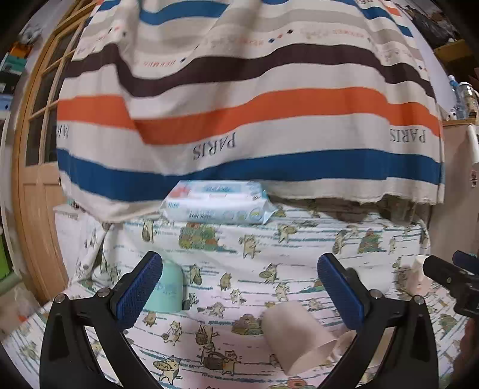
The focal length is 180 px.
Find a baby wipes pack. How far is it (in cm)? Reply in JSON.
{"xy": [202, 201], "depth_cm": 33.3}
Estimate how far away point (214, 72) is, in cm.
31.7
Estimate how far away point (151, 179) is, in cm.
36.4
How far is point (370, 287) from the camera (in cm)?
27.1
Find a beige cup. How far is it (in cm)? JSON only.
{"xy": [300, 343], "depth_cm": 16.0}
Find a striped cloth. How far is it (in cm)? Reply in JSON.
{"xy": [310, 99], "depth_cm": 33.2}
